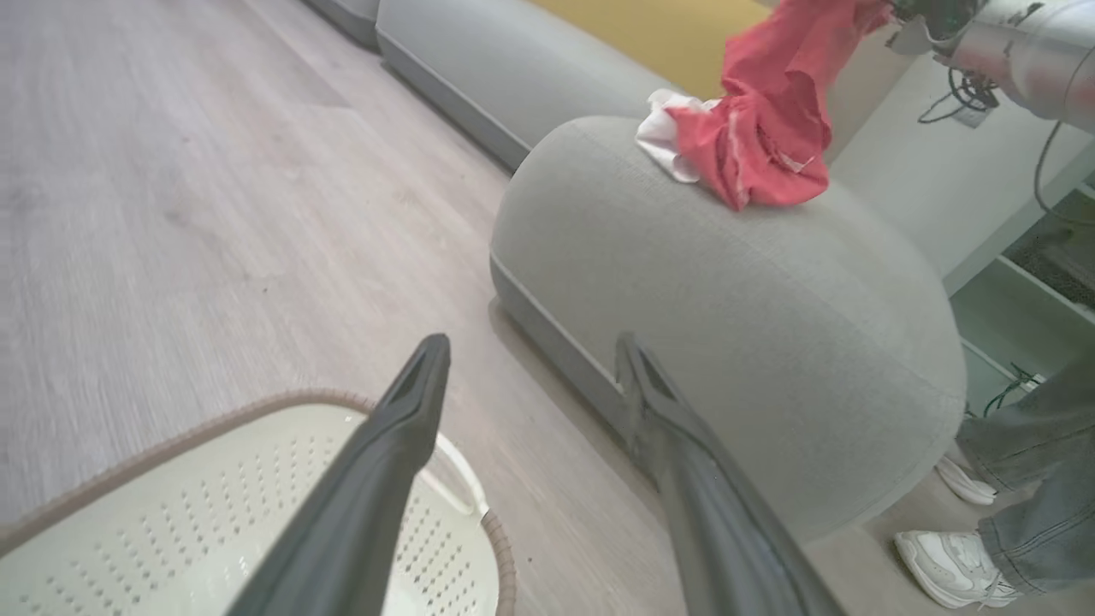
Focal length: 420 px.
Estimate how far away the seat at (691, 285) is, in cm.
46.1
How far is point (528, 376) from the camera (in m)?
0.655
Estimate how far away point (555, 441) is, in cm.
57.8
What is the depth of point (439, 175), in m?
1.056
